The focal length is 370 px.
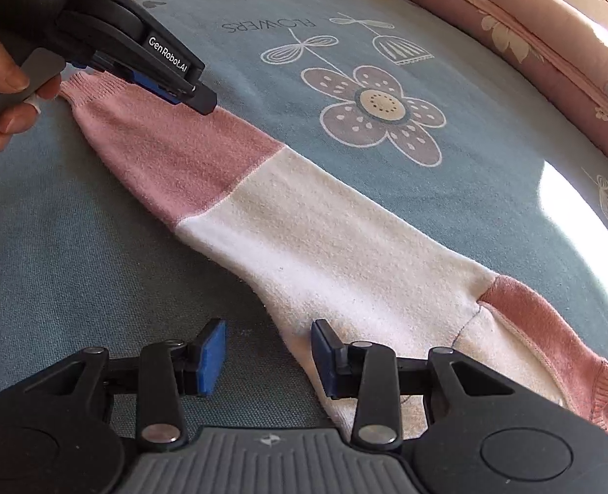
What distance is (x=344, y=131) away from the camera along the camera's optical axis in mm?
311

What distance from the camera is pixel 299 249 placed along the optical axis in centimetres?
21.4

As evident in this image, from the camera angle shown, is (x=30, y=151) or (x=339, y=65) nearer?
(x=30, y=151)

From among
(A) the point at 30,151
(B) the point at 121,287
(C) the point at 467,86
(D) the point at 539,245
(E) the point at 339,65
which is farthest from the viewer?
(C) the point at 467,86

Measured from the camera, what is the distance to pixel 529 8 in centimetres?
52.1

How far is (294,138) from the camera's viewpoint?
28.8 cm

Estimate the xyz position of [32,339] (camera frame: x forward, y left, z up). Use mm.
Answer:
(154, 145, -51)

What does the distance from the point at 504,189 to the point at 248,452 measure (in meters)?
0.35

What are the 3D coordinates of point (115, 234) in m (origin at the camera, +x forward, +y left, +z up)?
(0.202, 0.113, 0.008)

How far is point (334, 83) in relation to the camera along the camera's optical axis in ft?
1.19

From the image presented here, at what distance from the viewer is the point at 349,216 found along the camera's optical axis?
0.24 metres

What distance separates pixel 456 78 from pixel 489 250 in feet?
1.03

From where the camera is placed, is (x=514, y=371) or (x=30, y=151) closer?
(x=514, y=371)

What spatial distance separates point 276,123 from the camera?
0.973 feet

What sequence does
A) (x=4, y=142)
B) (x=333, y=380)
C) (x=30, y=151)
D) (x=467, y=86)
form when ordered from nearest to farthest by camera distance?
(x=333, y=380)
(x=4, y=142)
(x=30, y=151)
(x=467, y=86)

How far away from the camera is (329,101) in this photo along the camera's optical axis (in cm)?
33.5

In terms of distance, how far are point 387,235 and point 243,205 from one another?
9.5 centimetres

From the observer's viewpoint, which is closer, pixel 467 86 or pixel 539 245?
pixel 539 245

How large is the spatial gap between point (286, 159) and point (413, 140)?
142 mm

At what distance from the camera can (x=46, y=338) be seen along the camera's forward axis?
0.16 m

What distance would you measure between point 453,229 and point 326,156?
0.12 m

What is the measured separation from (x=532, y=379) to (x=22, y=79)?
1.054 feet

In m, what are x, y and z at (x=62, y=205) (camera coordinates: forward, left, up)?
(0.205, 0.159, 0.028)
